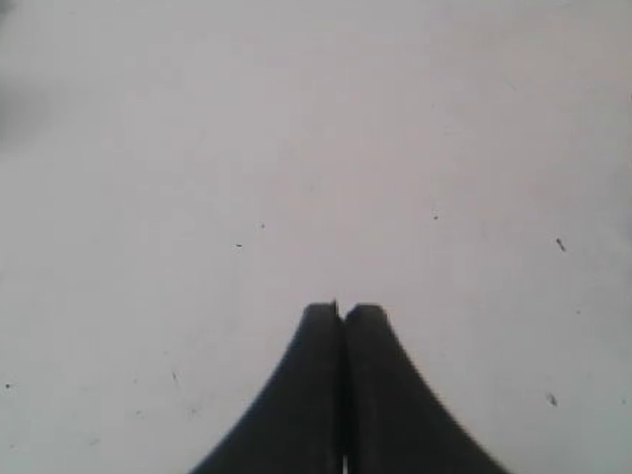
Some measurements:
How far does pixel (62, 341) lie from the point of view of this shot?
about 29.7 centimetres
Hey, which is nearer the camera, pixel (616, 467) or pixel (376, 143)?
pixel (616, 467)
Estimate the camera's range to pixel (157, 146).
about 38.4 centimetres
